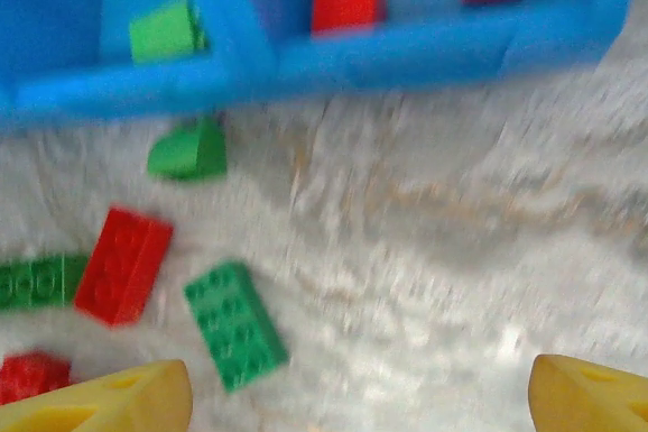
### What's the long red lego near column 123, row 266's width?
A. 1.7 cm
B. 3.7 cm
B.

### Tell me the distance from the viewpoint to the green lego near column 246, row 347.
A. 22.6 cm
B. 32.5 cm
A.

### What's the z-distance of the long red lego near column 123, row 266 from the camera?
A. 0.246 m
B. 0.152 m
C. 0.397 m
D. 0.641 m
A.

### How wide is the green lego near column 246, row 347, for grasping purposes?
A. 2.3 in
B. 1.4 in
B.

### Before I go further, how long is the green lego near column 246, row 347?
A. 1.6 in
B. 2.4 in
B.

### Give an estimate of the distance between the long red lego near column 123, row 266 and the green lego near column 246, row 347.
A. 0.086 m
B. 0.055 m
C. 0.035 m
A.

